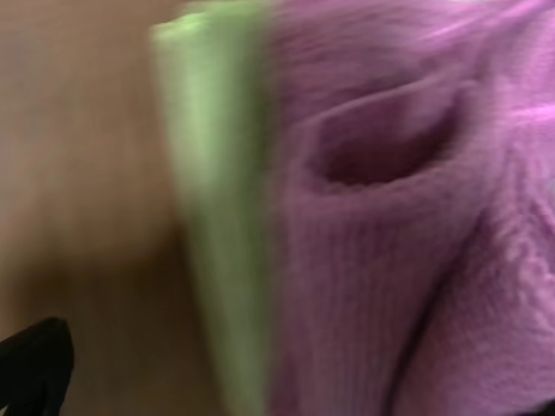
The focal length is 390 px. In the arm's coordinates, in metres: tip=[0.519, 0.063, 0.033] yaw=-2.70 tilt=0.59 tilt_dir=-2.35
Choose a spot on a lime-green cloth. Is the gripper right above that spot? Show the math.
Lime-green cloth: at (210, 43)
Where the gripper would land: (180, 278)
Gap right in the picture ≈ 0.011 m
Gap up in the picture ≈ 0.071 m
Picture right, in the arm's axes = (cos(yaw), sin(yaw)) = (cos(-2.70), sin(-2.70)) = (-0.904, -0.427)
Picture up, in the arm's axes = (-sin(yaw), cos(yaw)) = (0.427, -0.904)
Move = gap right × picture right + gap up × picture up = 0.011 × (-0.904, -0.427) + 0.071 × (0.427, -0.904) = (0.020, -0.069) m
Target = tip + move = (0.519, 0.063) + (0.020, -0.069) = (0.539, -0.006) m
Distance to move = √(0.020² + (-0.069)²) = 0.072 m
Lined up (within 0.02 m)? 0.072 ≥ 0.02, so no
